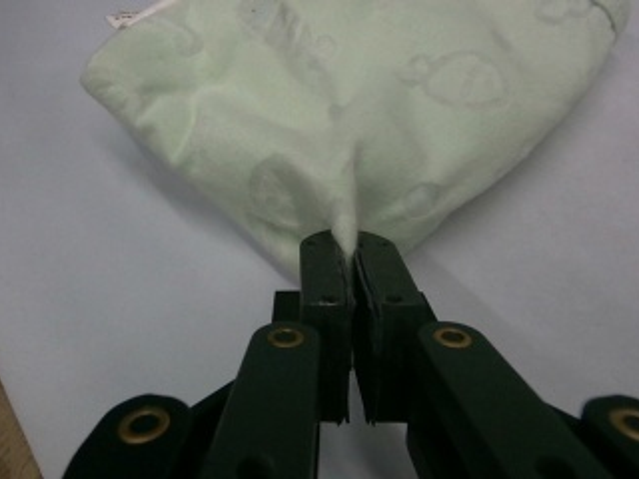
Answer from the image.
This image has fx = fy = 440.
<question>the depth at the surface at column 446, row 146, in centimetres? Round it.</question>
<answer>approx. 10 centimetres</answer>
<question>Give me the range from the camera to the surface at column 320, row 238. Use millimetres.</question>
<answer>approx. 93 millimetres</answer>
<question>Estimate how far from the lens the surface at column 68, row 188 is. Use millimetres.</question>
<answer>approx. 130 millimetres</answer>
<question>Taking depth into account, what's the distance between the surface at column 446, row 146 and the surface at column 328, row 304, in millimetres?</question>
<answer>approx. 47 millimetres</answer>
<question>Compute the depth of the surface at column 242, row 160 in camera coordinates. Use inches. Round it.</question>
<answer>approx. 4 inches</answer>
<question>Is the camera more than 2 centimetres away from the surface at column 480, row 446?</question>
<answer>yes</answer>
